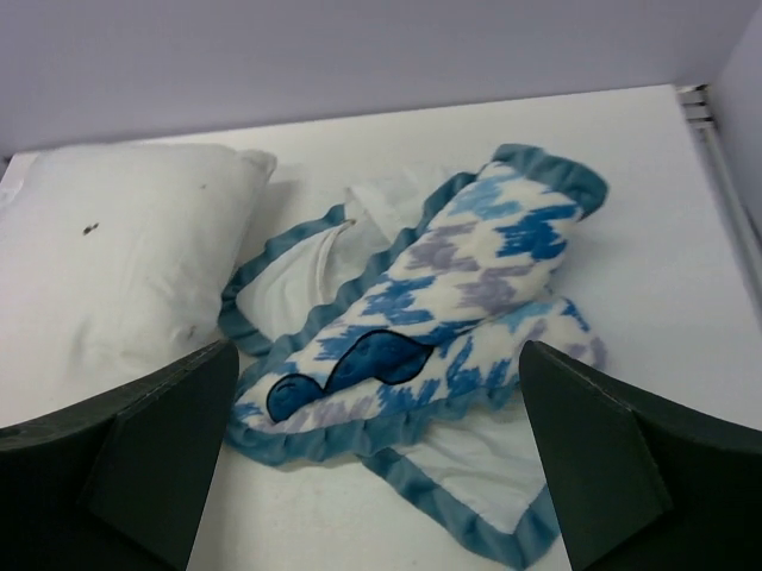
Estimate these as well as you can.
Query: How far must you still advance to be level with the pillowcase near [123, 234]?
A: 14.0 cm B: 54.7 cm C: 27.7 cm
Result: C
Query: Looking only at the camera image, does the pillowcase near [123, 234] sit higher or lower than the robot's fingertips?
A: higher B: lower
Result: A
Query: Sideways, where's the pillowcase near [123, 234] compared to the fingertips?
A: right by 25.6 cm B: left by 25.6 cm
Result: B
